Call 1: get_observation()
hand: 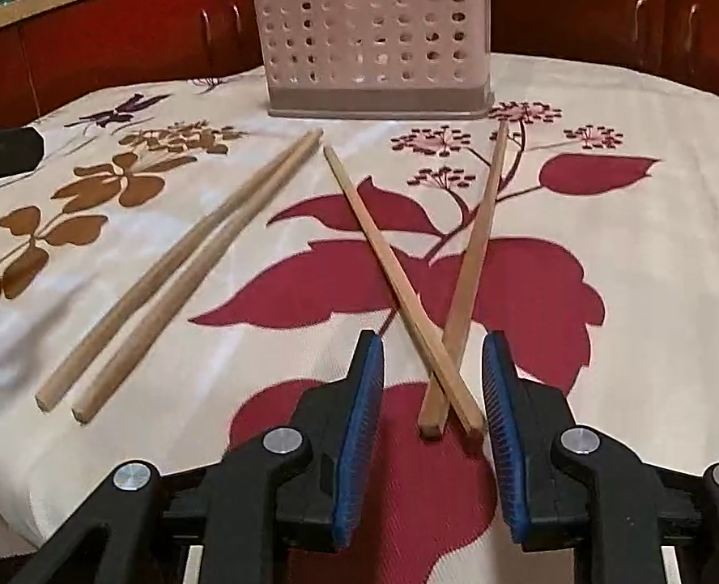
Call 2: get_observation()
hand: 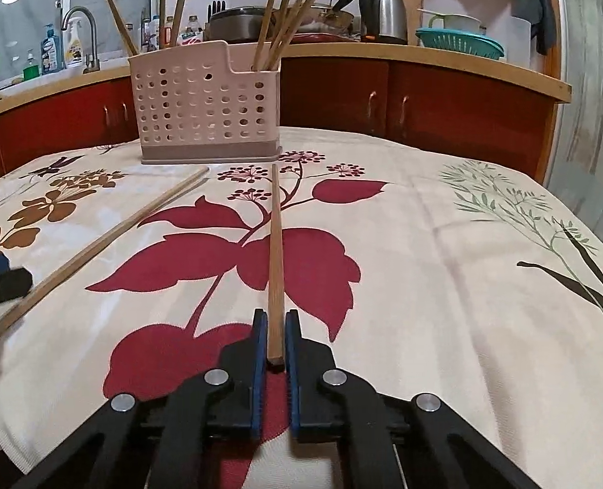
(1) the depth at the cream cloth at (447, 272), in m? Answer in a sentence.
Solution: The cream cloth at (447, 272) is at a depth of 0.168 m.
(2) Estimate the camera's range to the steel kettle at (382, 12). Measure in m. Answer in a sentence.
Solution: From the viewpoint of this photo, the steel kettle at (382, 12) is 0.640 m away.
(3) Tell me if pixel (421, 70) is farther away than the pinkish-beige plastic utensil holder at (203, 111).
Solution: Yes.
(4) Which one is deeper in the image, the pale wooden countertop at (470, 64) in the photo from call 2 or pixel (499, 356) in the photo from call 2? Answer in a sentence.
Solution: Looking at pixel (499, 356) in the photo from call 2 and the pale wooden countertop at (470, 64) in the photo from call 2, the one further back is the pale wooden countertop at (470, 64) in the photo from call 2.
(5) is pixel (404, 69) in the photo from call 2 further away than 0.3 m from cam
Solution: Yes.
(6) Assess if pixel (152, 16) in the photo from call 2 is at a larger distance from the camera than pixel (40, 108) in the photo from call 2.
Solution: Yes.
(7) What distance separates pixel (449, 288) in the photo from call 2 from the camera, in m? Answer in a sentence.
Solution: The estimated depth of pixel (449, 288) in the photo from call 2 from the camera is 0.155 m.
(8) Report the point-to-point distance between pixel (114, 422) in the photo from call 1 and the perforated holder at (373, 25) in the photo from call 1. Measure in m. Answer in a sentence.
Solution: Taking depth into account, pixel (114, 422) in the photo from call 1 and the perforated holder at (373, 25) in the photo from call 1 are 0.298 m apart.
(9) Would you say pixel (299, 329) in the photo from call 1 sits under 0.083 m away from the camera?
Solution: No.
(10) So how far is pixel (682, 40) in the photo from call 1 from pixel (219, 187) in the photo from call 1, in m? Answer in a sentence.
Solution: In the real scene, pixel (682, 40) in the photo from call 1 and pixel (219, 187) in the photo from call 1 are separated by 0.621 m, point to point.
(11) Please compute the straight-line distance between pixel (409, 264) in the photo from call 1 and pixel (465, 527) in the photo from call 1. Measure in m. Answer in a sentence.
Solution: The estimated distance from pixel (465, 527) in the photo from call 1 to pixel (409, 264) in the photo from call 1 is 0.117 m.
